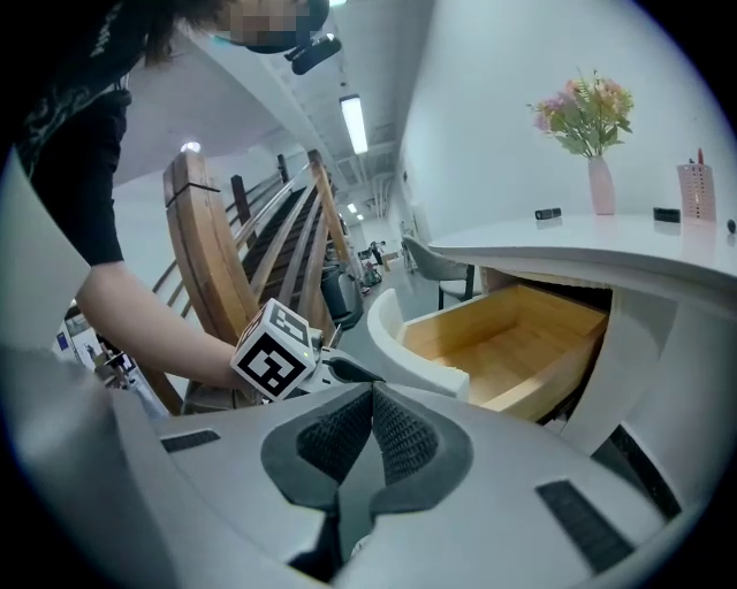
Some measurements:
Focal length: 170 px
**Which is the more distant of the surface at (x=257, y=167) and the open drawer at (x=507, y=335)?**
The surface at (x=257, y=167).

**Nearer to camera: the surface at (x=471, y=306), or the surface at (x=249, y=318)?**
The surface at (x=471, y=306).

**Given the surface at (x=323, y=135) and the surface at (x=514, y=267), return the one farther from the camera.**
The surface at (x=323, y=135).

